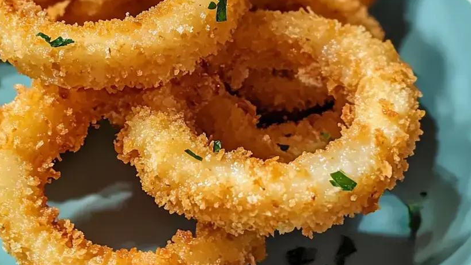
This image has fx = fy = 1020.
(1) What gripper opening do I need for the onion ring near [306, 176]?
Solution: 77 millimeters wide.
